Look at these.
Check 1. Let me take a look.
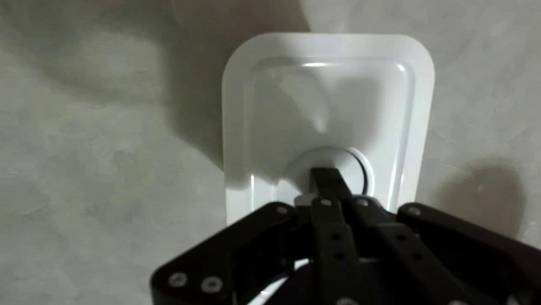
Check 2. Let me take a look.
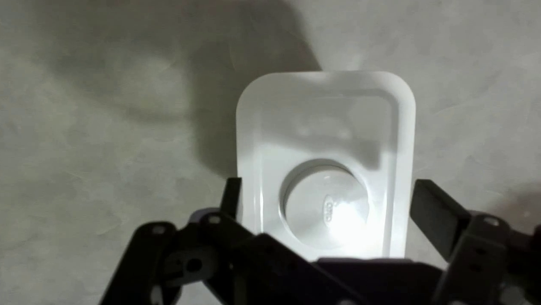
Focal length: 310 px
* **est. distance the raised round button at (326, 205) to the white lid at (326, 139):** 0.040 m.
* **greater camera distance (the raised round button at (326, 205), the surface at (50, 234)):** The surface at (50, 234).
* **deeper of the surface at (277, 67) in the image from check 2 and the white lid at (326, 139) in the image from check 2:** The surface at (277, 67) in the image from check 2.
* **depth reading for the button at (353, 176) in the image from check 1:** 0.184 m.
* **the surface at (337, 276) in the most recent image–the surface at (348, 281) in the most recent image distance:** 0.003 m.
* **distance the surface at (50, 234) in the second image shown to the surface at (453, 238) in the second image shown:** 0.410 m.
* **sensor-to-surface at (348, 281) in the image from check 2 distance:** 0.087 m.
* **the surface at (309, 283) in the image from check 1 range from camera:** 0.087 m.
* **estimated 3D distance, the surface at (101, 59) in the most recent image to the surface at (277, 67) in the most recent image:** 0.180 m.
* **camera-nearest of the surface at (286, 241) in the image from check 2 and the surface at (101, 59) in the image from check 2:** The surface at (286, 241) in the image from check 2.
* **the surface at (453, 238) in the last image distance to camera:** 0.127 m.
